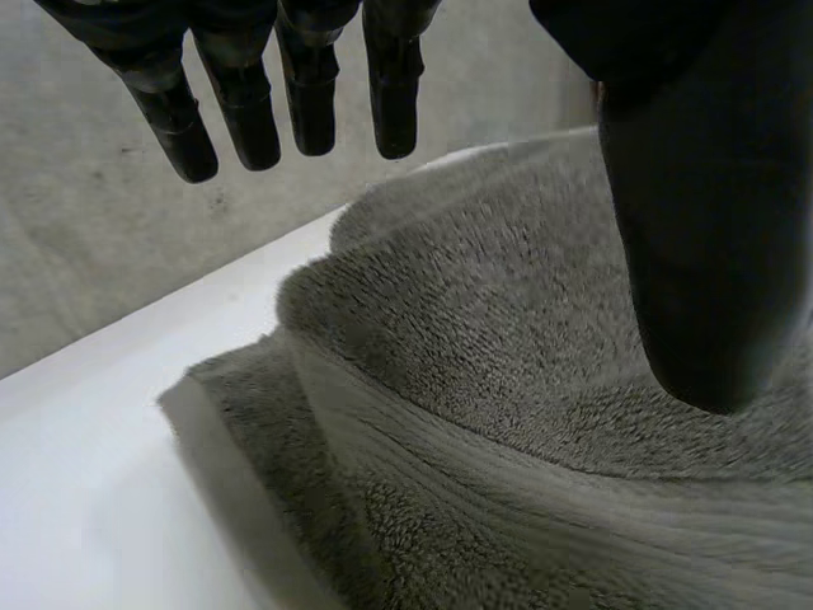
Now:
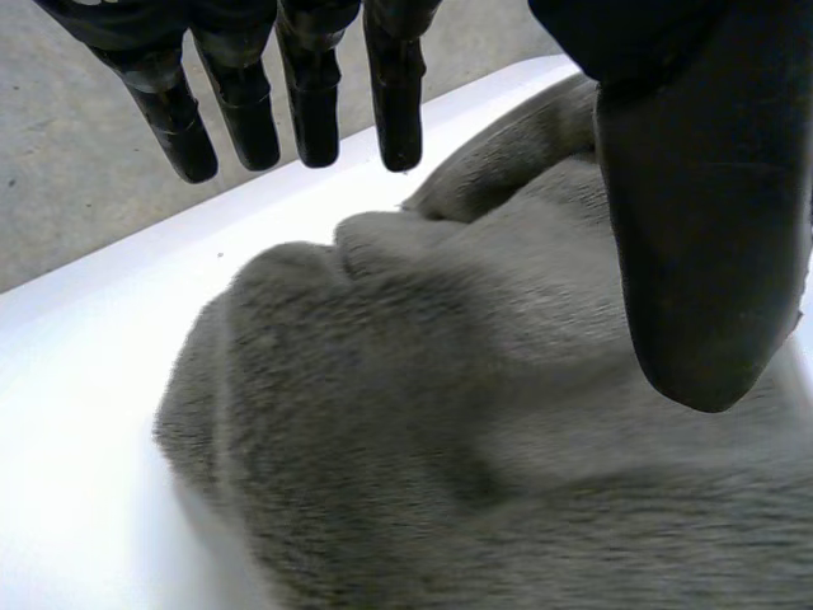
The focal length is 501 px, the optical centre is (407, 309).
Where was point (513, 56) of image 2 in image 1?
[439, 149]
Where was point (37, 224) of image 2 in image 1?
out of view
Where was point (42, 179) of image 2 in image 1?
out of view
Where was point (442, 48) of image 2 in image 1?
[355, 149]
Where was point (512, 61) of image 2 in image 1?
[439, 155]
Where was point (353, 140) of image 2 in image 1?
[248, 260]
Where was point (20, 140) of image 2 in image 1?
out of view
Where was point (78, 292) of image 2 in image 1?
out of view
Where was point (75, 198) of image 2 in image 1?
out of view
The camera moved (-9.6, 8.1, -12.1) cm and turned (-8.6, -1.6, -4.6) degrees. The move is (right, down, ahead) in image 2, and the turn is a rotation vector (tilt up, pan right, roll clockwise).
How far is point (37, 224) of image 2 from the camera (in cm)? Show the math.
Same point in image 1: out of view, so can't triangulate
Estimated depth ≈ 55.6 cm
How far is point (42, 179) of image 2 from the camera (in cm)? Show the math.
Same point in image 1: out of view, so can't triangulate
Estimated depth ≈ 54.8 cm
